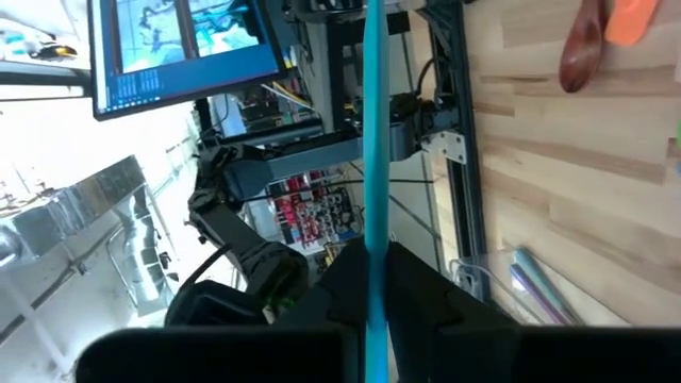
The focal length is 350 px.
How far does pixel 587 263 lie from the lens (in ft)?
1.31

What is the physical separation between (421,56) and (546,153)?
309mm

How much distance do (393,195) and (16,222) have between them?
10.853 feet

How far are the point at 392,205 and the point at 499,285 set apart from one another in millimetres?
3632

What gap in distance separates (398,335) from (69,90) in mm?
3921

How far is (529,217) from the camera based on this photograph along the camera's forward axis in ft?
1.56

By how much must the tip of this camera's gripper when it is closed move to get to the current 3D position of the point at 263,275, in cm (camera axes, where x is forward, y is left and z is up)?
(18.6, 7.9, -5.0)

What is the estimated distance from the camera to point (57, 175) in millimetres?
2717

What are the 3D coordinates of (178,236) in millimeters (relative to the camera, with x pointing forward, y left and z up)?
(4104, 1978, -504)

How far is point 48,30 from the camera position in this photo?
329.3 cm

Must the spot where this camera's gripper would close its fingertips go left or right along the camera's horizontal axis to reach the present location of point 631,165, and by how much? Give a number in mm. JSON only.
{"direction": "right", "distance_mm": 255}

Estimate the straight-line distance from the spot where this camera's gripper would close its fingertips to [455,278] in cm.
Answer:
66.1

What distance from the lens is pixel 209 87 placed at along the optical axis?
2.438 feet

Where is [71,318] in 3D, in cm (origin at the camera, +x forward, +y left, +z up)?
(261.5, 208.6, -95.2)

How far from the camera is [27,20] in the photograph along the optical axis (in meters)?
3.15

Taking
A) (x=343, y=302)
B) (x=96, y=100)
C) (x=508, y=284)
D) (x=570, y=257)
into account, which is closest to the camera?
(x=343, y=302)

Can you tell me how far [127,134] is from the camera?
3.69 metres

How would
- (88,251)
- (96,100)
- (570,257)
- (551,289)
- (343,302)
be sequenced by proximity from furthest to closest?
(88,251), (96,100), (551,289), (570,257), (343,302)

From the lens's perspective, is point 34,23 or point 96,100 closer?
point 96,100

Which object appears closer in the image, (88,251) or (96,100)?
(96,100)

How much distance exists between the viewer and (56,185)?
2.68 meters

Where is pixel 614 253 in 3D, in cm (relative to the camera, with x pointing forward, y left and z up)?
(36.0, -28.6, -6.2)

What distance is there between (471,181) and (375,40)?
1.701 ft

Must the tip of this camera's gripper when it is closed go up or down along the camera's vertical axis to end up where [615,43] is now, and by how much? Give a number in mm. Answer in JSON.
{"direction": "up", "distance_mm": 150}

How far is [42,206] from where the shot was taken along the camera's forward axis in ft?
7.45

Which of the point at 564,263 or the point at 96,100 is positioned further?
the point at 96,100

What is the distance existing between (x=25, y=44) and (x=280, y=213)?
3449 millimetres
